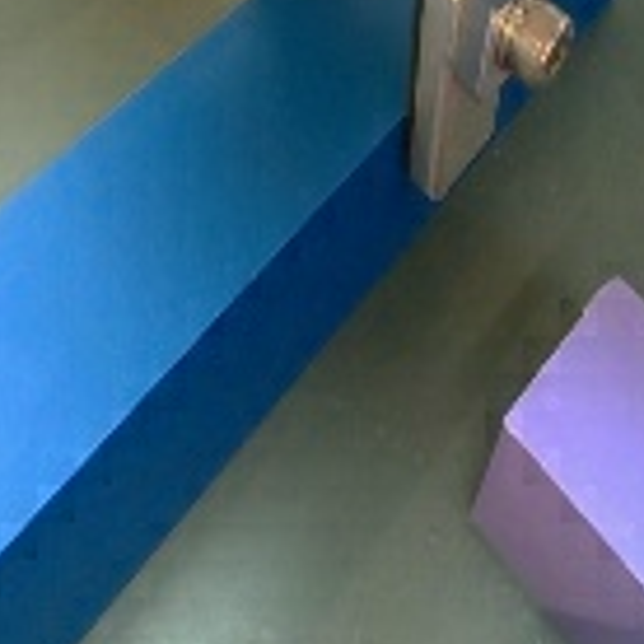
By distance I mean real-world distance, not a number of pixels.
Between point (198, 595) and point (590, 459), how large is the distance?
6.8 cm

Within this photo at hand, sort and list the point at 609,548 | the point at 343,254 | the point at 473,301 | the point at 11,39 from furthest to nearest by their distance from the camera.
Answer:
the point at 11,39, the point at 473,301, the point at 343,254, the point at 609,548

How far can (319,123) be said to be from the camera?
122 mm

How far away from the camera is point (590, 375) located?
0.115m

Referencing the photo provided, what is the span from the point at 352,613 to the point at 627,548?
0.156 ft

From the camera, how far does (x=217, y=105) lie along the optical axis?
0.406 feet

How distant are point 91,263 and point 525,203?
0.100 m

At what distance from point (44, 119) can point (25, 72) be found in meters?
0.014

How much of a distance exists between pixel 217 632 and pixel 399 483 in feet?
0.125

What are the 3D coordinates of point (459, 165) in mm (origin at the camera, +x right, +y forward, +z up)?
(25, 131, 21)

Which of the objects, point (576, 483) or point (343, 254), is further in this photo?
point (343, 254)

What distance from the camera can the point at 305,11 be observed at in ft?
0.439

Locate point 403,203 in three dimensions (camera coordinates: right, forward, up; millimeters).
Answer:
(16, 144, 18)

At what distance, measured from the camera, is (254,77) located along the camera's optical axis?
0.126m

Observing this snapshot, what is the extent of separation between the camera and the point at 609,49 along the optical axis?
187 millimetres

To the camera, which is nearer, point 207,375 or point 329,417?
point 207,375

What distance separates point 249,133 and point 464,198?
0.210 ft

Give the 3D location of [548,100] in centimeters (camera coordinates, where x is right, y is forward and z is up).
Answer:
(5.7, 18.0, 4.2)

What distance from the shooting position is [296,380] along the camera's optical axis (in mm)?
147

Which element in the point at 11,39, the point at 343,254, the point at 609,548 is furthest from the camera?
the point at 11,39

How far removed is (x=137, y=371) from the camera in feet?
0.335

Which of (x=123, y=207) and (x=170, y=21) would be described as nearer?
(x=123, y=207)

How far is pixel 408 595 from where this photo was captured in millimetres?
131
